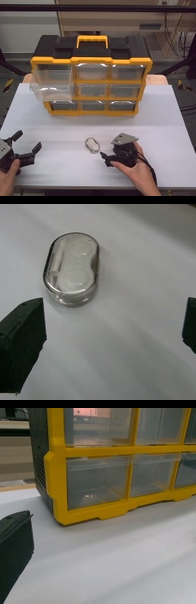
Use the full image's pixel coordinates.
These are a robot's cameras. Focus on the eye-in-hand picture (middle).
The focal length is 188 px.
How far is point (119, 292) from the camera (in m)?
0.148
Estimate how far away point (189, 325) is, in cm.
8.8
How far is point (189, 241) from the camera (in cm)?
17.7
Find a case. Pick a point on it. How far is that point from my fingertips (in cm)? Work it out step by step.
Where the fingertips would meet: pixel (112, 307), depth ≈ 11.2 cm
Case: pixel (72, 269), depth ≈ 13.9 cm
Forward = object depth - fingertip depth = 13.9 - 11.2 = 2.7 cm
Right of the fingertips ≈ -2.8 cm
Down from the fingertips ≈ -2.6 cm
Total distance = sqrt(forward^2 + right^2 + down^2) = sqrt(2.7^2 + (-2.8)^2 + (-2.6)^2) = 4.7 cm
